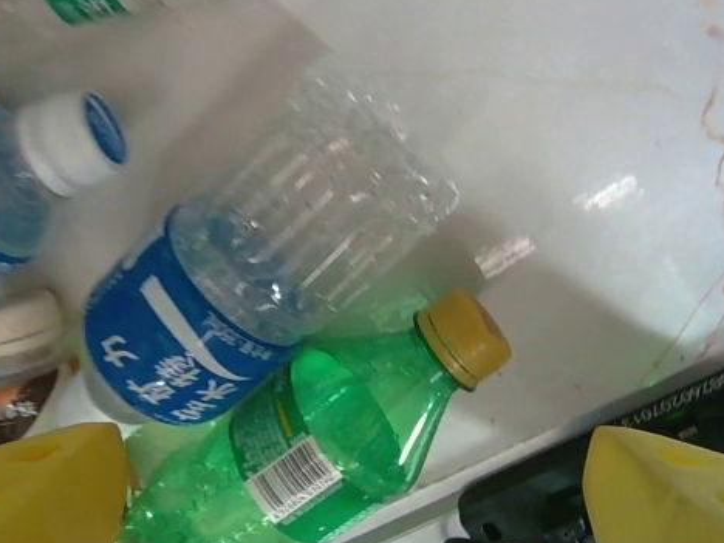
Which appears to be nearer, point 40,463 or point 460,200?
point 40,463

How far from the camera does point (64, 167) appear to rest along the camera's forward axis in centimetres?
18.5

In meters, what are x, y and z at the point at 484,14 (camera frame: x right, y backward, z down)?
(0.041, -0.198, -0.085)

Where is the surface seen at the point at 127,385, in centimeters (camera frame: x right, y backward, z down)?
(-7.2, -18.6, 3.5)

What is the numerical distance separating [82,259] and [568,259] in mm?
188

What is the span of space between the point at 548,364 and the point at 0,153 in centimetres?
20.9

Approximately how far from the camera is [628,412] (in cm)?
25.2

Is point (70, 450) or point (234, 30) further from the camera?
point (234, 30)

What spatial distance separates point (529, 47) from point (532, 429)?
0.499 feet

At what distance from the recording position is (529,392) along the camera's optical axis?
9.85 inches

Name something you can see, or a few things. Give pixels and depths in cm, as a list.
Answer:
- blue label (183,330): 17.7 cm
- yellow cap (466,338): 19.5 cm

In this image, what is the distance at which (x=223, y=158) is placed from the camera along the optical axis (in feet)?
0.725

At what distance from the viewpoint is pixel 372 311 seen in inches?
9.46

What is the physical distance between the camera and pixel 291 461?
19.8 centimetres

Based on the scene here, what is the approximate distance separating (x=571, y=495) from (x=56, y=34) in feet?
0.891

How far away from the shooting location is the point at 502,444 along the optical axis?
0.856 feet

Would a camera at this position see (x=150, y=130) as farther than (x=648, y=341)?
No

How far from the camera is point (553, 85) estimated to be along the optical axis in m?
0.205
